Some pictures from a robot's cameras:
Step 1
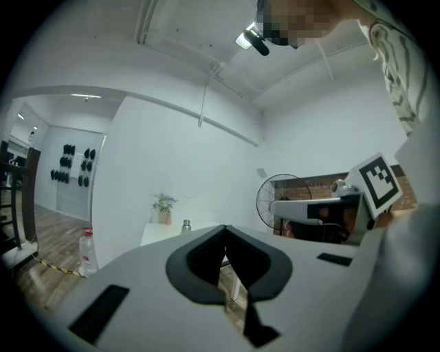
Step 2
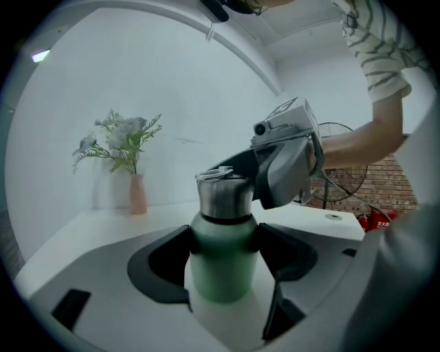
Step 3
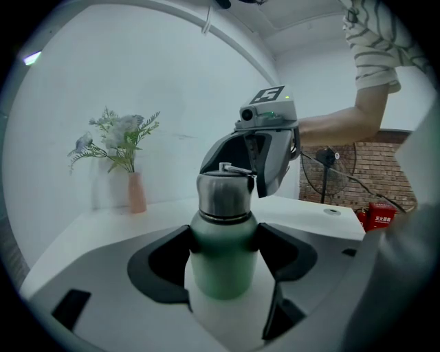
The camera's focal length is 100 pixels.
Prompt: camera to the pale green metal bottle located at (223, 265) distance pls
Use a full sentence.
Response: Relative to the camera, the pale green metal bottle located at (223, 265) sits at a depth of 0.08 m.

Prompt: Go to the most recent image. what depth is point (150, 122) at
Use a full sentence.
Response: Seen from the camera, point (150, 122) lies at a depth of 0.23 m.

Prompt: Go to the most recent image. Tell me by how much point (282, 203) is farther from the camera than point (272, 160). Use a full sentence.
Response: From the camera, point (282, 203) is more distant than point (272, 160) by 0.32 m.

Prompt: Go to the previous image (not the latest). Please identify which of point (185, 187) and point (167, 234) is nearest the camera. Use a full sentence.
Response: Between point (167, 234) and point (185, 187), the nearer to the camera turns out to be point (167, 234).

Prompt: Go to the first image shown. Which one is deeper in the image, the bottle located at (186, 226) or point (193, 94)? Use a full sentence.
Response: As for point (193, 94) and the bottle located at (186, 226), the farther away is point (193, 94).

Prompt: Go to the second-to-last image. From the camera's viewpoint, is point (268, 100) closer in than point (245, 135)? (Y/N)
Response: N

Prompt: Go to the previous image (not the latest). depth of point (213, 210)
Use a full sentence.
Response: By my estimate, point (213, 210) is 0.09 m from the camera.

